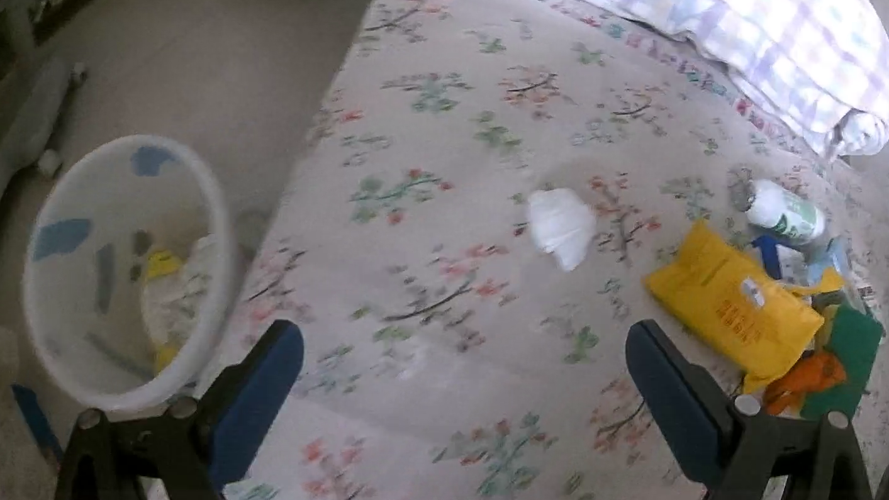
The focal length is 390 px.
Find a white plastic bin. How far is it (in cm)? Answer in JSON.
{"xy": [138, 194], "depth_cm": 23.3}
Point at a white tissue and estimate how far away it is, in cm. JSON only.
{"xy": [561, 222], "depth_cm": 19.9}
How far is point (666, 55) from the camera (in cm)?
31.6
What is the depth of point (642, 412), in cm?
17.4
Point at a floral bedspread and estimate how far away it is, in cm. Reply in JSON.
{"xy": [464, 466], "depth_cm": 15.1}
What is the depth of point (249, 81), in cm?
63.1
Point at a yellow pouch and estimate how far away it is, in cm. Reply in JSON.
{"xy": [715, 287], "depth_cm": 19.4}
